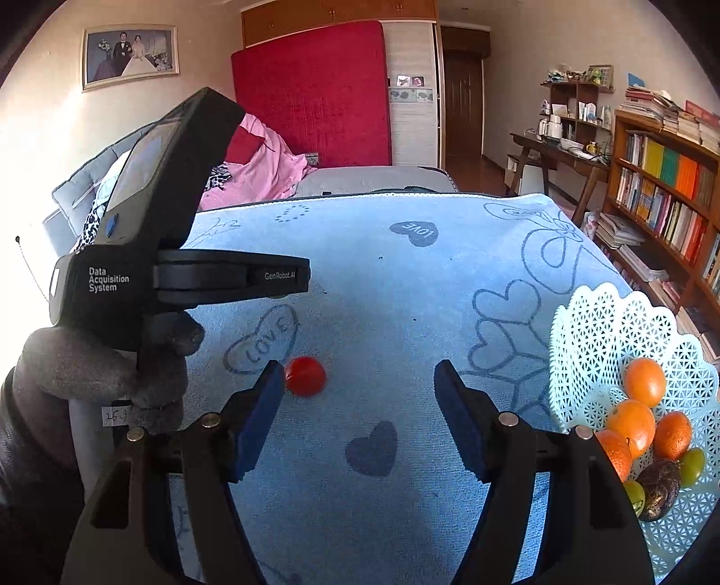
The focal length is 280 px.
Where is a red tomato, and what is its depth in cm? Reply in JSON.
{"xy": [306, 376], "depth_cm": 17.4}
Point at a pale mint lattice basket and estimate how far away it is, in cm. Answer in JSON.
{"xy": [583, 386], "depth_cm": 14.2}
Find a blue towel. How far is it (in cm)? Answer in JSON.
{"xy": [361, 490], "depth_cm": 12.8}
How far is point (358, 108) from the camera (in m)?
2.451
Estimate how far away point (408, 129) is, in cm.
278.2
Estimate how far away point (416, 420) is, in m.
0.160
